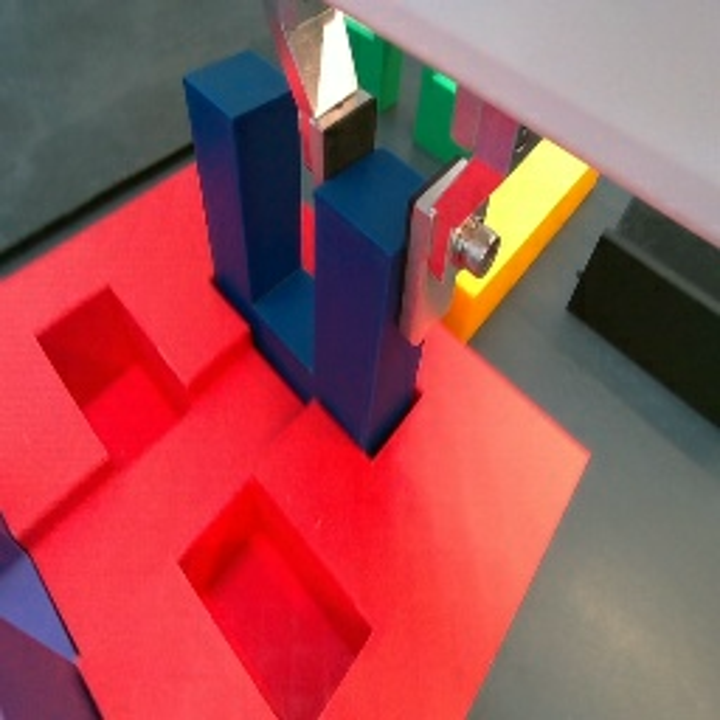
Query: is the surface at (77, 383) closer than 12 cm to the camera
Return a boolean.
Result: false
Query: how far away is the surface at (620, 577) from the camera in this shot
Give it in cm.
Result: 20.9 cm
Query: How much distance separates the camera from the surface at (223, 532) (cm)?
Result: 17.6 cm
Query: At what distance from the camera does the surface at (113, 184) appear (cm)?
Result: 31.1 cm
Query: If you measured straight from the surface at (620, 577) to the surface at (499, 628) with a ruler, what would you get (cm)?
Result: 10.4 cm
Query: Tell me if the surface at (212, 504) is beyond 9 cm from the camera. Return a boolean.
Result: true
